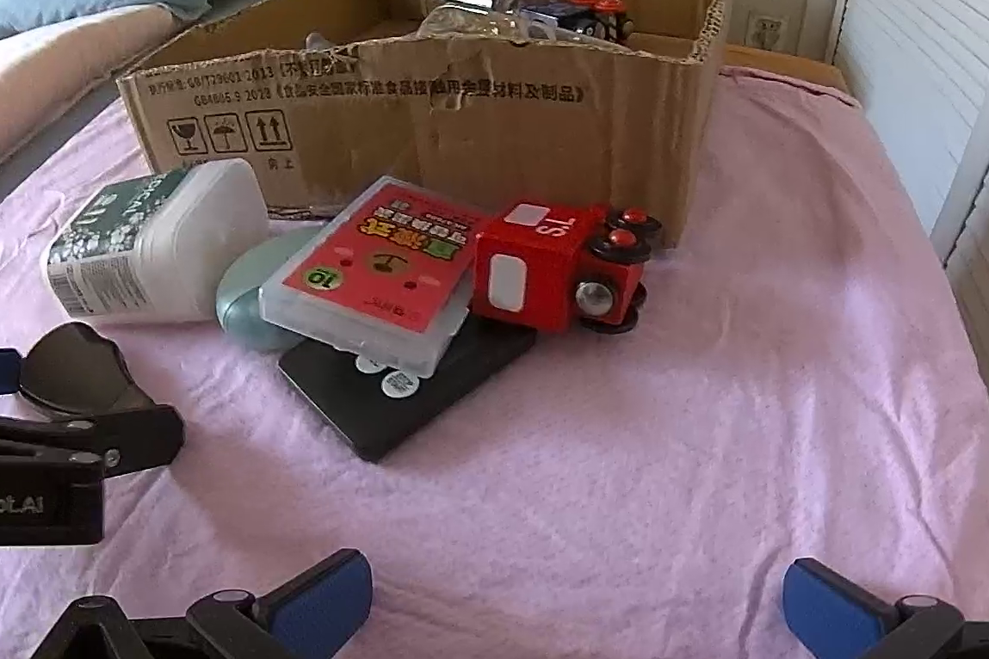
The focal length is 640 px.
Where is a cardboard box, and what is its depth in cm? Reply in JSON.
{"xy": [483, 121], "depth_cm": 19.7}
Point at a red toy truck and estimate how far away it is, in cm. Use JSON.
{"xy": [550, 265], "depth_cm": 17.7}
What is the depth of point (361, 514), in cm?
16.0
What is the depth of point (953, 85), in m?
0.577
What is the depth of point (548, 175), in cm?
20.8
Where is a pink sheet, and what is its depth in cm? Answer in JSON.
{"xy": [794, 397], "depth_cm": 18.7}
